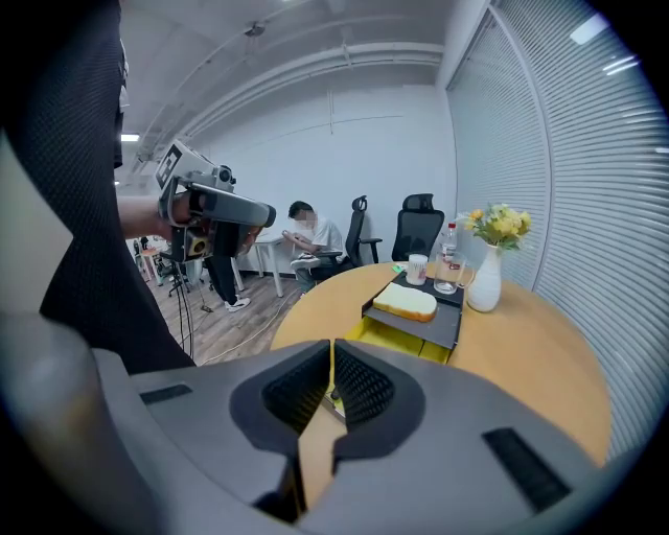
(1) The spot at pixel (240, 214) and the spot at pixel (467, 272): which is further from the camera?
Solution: spot at pixel (467, 272)
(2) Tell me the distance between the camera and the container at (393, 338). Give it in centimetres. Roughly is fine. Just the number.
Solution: 34
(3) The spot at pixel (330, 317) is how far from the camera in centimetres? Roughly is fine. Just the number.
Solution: 44
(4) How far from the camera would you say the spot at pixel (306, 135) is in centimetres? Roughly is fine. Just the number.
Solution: 173
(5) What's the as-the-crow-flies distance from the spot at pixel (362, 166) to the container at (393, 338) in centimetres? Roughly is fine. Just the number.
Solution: 192
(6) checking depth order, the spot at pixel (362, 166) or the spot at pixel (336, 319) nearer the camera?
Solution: spot at pixel (336, 319)
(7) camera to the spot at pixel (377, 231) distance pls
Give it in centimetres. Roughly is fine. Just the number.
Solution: 190
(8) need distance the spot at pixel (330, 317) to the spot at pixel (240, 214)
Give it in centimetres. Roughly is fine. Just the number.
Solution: 37
